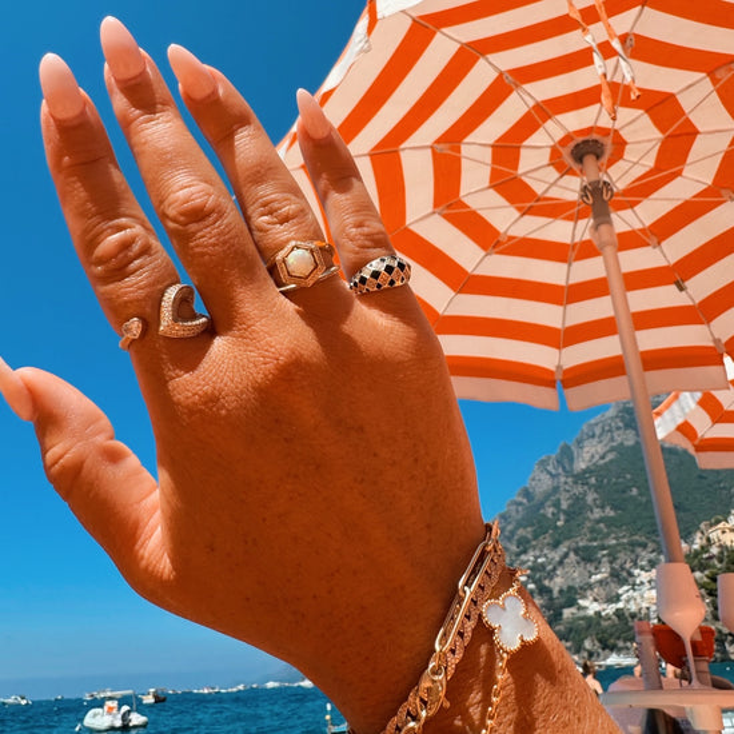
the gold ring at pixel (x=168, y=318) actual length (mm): 21
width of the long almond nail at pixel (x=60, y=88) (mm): 10
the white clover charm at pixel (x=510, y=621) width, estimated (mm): 14
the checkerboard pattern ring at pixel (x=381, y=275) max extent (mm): 17
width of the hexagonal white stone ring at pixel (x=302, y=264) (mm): 18
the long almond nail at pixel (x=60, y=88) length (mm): 19
